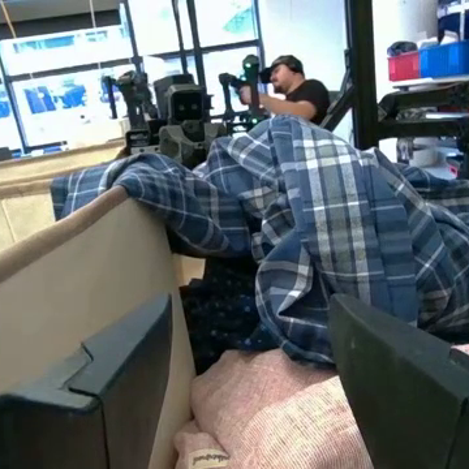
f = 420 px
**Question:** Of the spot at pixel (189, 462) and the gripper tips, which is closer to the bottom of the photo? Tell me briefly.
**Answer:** The spot at pixel (189, 462) is closer to the bottom edge than the gripper tips.

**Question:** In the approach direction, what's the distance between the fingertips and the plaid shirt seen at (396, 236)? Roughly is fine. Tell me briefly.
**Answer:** Still 17 centimetres.

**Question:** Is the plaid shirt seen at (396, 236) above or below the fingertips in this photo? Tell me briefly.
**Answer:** In the photo, the plaid shirt seen at (396, 236) is above the fingertips.

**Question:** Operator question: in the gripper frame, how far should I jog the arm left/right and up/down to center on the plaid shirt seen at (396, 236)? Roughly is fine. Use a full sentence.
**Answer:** It's 11 centimetres to the right and 4 centimetres down in the gripper's frame.

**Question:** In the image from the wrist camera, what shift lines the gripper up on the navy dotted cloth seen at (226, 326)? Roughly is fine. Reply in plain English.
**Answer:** 0 centimetres to the left and 12 centimetres down in the gripper's own frame.

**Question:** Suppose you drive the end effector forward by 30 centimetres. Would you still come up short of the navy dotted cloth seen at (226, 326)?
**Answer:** No.

